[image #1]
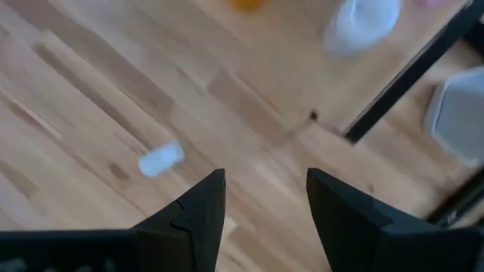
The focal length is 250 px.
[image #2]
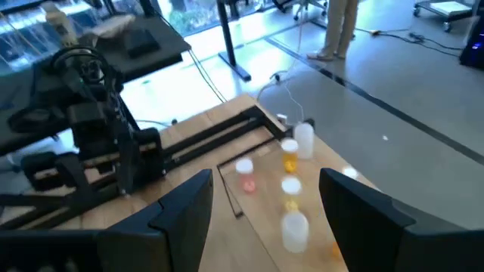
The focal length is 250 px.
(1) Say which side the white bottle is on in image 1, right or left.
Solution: Right.
